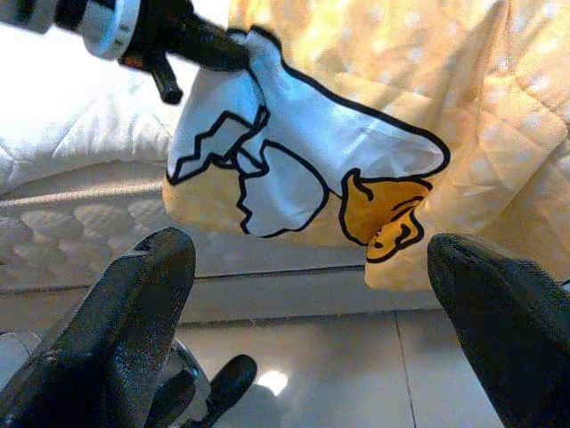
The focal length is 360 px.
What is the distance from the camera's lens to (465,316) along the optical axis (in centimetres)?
8.5

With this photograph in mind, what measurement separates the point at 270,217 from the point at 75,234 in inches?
10.07

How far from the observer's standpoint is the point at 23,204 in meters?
0.400

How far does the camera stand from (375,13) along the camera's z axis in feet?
0.896

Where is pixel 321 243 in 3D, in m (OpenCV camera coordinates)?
(0.040, 0.038, 0.410)

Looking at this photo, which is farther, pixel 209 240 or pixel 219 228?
pixel 209 240

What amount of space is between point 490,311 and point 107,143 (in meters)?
0.377

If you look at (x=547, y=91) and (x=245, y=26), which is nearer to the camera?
(x=547, y=91)

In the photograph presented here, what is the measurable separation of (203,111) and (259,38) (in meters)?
0.076

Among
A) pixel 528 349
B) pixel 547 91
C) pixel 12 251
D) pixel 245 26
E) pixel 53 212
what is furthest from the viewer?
pixel 12 251

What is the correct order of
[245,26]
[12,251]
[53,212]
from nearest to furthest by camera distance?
[245,26] < [53,212] < [12,251]

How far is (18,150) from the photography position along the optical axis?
35.6 centimetres

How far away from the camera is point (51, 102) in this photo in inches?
13.33

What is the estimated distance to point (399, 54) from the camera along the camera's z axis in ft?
0.904

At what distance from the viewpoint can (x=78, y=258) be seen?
0.493 m

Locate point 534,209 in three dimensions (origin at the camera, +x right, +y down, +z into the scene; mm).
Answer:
(204, 0, 294)

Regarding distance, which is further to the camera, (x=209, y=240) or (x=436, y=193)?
(x=209, y=240)

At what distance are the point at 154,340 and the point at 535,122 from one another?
28.4 centimetres

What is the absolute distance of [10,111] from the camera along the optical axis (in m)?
0.345

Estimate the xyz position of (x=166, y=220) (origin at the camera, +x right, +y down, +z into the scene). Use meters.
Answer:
(-0.138, 0.012, 0.419)

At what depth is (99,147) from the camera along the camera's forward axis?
36.7cm

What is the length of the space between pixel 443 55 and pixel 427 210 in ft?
0.416
